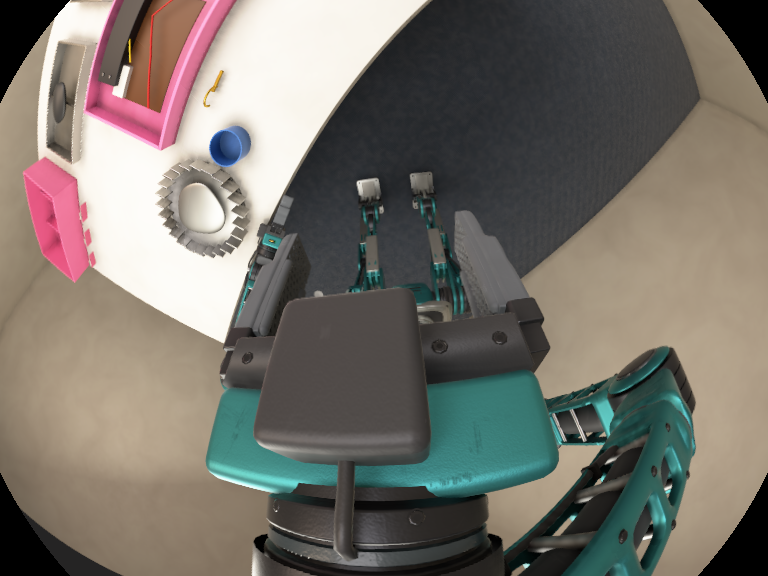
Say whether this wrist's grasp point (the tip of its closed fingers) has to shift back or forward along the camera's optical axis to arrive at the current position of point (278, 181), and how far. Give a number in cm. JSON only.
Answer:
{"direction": "forward", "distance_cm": 39.4}

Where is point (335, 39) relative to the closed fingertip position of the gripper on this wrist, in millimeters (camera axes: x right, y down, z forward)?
(-92, -459, 174)

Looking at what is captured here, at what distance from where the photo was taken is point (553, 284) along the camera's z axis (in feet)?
4.877

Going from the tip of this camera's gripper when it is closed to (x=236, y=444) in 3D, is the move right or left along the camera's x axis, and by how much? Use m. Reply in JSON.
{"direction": "left", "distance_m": 0.036}

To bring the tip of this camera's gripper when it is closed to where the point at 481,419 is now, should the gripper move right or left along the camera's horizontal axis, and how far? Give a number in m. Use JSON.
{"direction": "right", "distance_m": 0.026}

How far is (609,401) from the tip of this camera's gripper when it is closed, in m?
0.263

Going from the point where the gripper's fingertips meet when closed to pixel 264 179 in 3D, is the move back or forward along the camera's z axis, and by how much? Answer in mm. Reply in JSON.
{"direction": "forward", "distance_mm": 386}

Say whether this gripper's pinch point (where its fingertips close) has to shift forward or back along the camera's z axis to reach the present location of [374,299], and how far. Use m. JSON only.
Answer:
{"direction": "back", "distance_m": 0.100}

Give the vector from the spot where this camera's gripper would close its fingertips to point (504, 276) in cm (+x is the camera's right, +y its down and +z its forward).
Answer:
(5.3, 2.5, -5.9)

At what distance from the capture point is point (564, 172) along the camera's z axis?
1.158 metres

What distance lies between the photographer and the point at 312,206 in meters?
1.354

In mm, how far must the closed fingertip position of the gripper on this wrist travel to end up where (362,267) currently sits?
848

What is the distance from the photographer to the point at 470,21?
25.79 inches

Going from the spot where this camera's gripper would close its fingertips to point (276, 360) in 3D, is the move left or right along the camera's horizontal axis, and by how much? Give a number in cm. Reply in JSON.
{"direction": "left", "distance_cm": 1.8}

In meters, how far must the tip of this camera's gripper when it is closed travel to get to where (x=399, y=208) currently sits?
1.293

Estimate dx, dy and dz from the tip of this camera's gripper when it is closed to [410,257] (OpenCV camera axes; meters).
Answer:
(0.172, -0.164, 1.462)

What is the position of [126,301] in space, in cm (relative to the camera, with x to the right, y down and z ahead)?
(-248.5, 13.0, 158.3)

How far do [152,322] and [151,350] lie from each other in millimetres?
287

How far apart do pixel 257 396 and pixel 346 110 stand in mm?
1279

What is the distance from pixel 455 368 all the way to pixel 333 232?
4.898 ft
